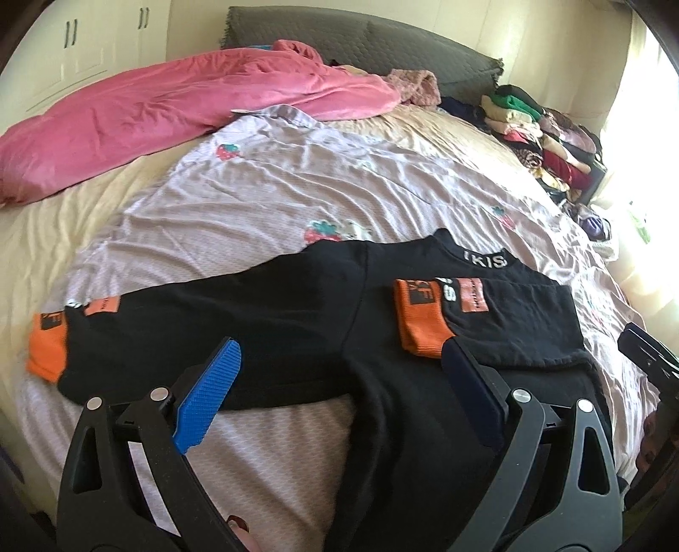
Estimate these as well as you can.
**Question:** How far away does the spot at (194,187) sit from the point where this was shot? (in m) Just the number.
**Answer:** 0.344

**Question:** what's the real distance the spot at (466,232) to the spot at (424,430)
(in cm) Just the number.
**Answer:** 32.6

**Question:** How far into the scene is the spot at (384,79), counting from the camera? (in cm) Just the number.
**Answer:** 126.0

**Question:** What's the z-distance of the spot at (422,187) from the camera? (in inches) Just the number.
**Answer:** 17.2

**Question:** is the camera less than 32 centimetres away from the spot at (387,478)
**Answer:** Yes

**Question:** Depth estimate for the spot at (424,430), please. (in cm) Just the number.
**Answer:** 16.3

